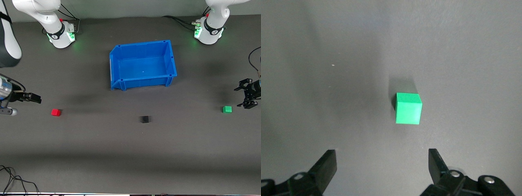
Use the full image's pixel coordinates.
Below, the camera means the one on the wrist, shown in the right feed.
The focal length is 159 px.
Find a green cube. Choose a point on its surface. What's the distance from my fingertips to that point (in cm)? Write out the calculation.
Where the fingertips would meet: pixel (383, 159), depth: about 16.4 cm
Green cube: pixel (408, 108), depth: about 21.9 cm
Forward = object depth - fingertip depth = 21.9 - 16.4 = 5.5 cm
Right of the fingertips: about 3.2 cm
Down from the fingertips: about -5.1 cm
Straight-line distance = sqrt(forward^2 + right^2 + down^2) = sqrt(5.5^2 + 3.2^2 + (-5.1)^2) = 8.2 cm
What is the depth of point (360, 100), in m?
0.250
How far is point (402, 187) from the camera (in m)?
0.342
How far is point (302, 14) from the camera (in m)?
0.196
